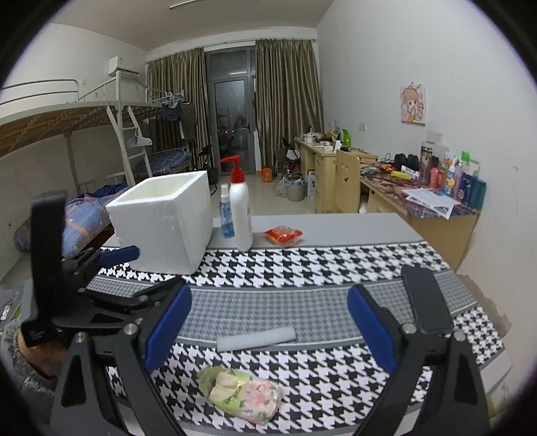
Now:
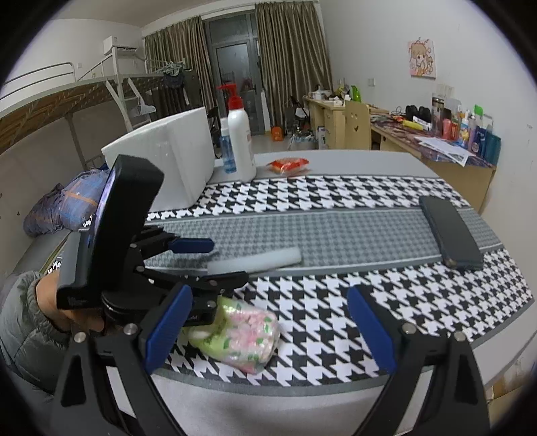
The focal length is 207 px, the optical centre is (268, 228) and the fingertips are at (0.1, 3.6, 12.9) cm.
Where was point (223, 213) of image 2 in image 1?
[224, 285]
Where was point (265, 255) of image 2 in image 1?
[266, 333]
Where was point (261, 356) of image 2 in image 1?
[268, 412]
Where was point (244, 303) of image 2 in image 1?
[251, 373]
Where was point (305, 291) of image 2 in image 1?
[298, 363]
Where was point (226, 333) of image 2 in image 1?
[241, 396]
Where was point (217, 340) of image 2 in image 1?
[234, 401]
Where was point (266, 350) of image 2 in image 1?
[272, 408]
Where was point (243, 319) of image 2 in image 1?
[254, 387]
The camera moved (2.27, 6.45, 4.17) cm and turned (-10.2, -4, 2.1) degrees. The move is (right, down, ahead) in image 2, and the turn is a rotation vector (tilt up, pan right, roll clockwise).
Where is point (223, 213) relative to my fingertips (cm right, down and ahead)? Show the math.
In image 1: (224, 285)
Lens distortion: too large to triangulate
Depth by eye ≈ 32.9 cm
Right of the camera ≈ -7.4 cm
Down from the camera ≈ -2.5 cm
From the fingertips = (right, down, depth) - fingertips = (-7.4, -2.5, 32.9) - (0.1, 3.6, 12.9) = (-7.5, -6.1, 20.0) cm
If I closed now, would that point be between the fingertips? no
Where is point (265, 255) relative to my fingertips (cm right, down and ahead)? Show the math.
In image 1: (266, 333)
Lens distortion: too large to triangulate
Depth by eye ≈ 23.1 cm
Right of the camera = (x - centre x) · depth / focal length = (265 - 268) · 23.1 / 207 = -0.3 cm
Down from the camera = (y - centre y) · depth / focal length = (255 - 228) · 23.1 / 207 = 3.0 cm
From the fingertips = (right, down, depth) - fingertips = (-0.3, 3.0, 23.1) - (0.1, 3.6, 12.9) = (-0.4, -0.6, 10.2) cm
If I closed now, would that point be between the fingertips? no
